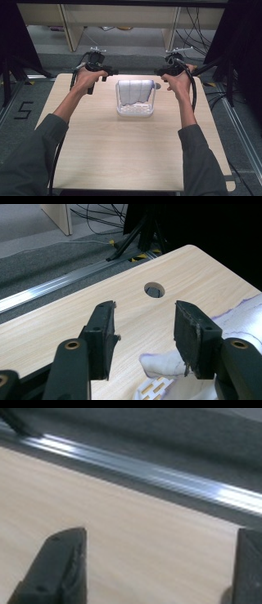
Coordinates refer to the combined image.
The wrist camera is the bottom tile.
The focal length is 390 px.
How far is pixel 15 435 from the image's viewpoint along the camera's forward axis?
1521 mm

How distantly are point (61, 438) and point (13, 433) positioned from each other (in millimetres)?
209

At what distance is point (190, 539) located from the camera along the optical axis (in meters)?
0.383

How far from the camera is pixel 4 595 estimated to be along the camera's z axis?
350 mm

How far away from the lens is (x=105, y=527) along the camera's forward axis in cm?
39.9

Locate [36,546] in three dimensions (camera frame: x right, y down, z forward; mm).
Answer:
(-96, 42, 387)

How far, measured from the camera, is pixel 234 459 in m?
1.373

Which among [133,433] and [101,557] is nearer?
[101,557]

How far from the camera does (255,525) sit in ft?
3.855

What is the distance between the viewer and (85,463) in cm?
138.6

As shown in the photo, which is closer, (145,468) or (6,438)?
(145,468)

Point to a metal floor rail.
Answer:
[245,500]

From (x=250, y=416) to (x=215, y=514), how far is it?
1.749ft

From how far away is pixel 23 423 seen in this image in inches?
58.61

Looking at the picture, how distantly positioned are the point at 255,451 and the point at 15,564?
1189 millimetres

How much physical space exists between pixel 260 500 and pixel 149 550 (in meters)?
0.932

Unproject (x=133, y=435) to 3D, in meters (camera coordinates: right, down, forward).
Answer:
(0.010, -0.269, 1.497)
